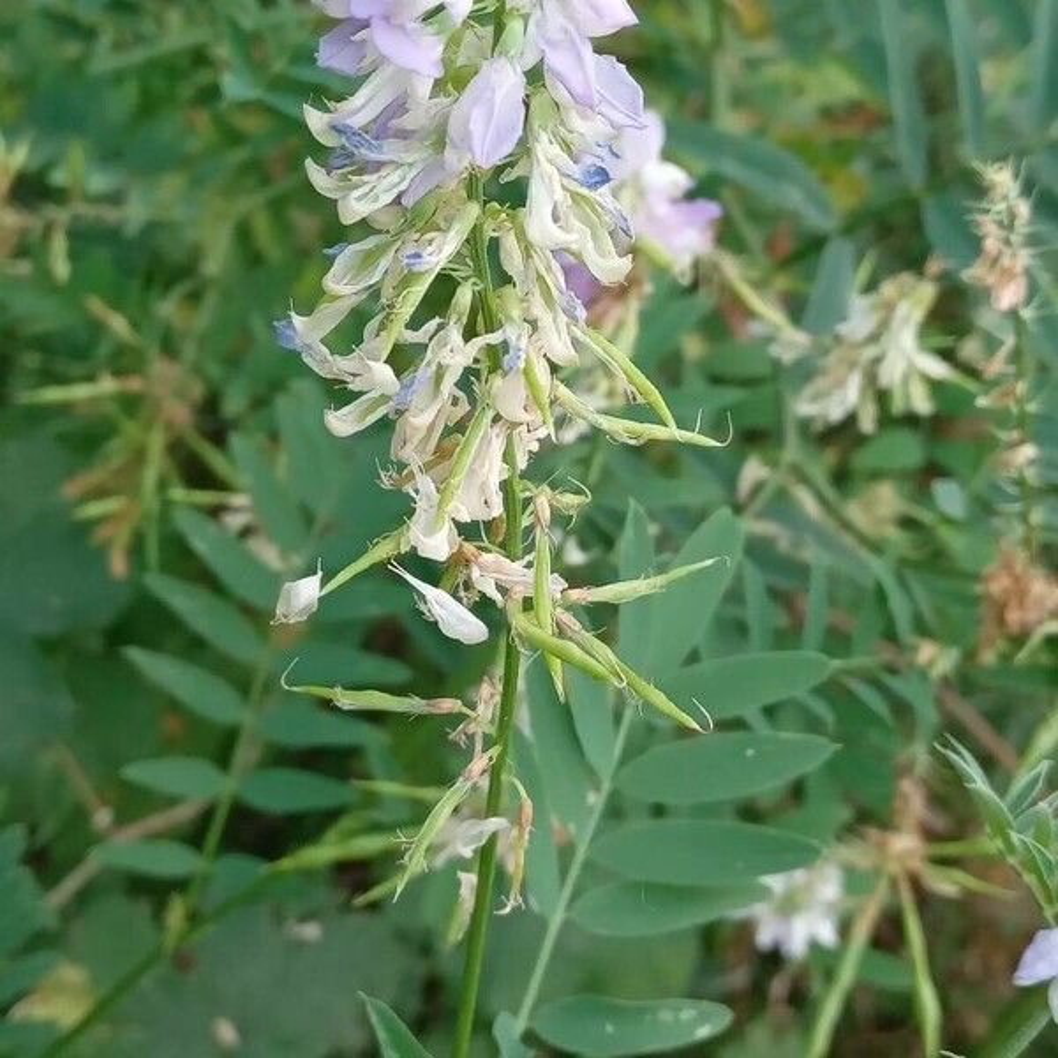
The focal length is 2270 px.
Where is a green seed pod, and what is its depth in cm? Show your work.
Pixel: (635, 586)
Edges: (563, 600), (725, 559)
Size in pixels = √((725 − 563)² + (600 − 559)²) = 167 px
True size ≈ 1.9 cm
Distance = focal length × true size ÷ size in pixels = 2270 × 1.9 ÷ 167 = 25.8 cm
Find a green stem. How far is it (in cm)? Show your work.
Pixel: (508, 662)
Edges: (459, 1057), (501, 6)
Size in pixels = √((501 − 459)² + (1057 − 6)²) = 1052 px
True size ≈ 13.0 cm
Distance = focal length × true size ÷ size in pixels = 2270 × 13.0 ÷ 1052 = 28.1 cm
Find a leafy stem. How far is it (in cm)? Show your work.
Pixel: (572, 880)
Edges: (515, 1032), (632, 711)
Size in pixels = √((632 − 515)² + (1032 − 711)²) = 342 px
True size ≈ 4.8 cm
Distance = focal length × true size ÷ size in pixels = 2270 × 4.8 ÷ 342 = 31.9 cm
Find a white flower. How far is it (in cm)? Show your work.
Pixel: (573, 212)
Edges: (531, 133), (619, 281)
Size in pixels = √((619 − 531)² + (281 − 133)²) = 172 px
True size ≈ 1.9 cm
Distance = focal length × true size ÷ size in pixels = 2270 × 1.9 ÷ 172 = 25.1 cm
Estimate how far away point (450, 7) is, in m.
0.24
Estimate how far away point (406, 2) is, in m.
0.24
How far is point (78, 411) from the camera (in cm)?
45.9
